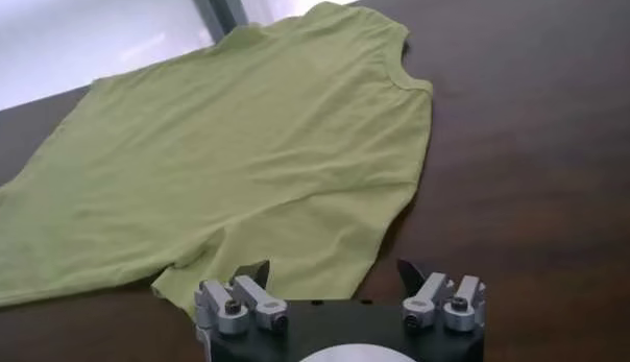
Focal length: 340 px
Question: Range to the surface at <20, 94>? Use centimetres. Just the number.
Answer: 83.5

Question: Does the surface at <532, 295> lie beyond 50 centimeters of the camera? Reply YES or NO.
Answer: NO

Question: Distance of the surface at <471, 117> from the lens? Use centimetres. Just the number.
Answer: 31.7

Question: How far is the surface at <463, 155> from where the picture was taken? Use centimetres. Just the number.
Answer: 28.9

